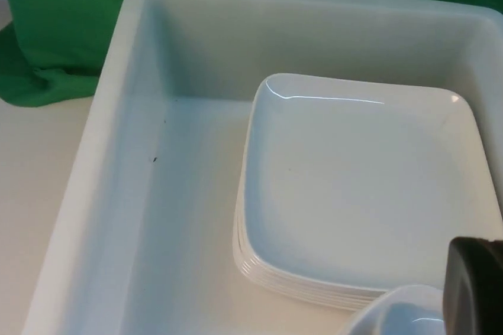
the small white dish at 367,188 breadth	23.9 centimetres
the white tub at 141,280 z-depth	49.2 centimetres
est. distance the white tub at 141,280 to the small white dish at 367,188	22.7 centimetres
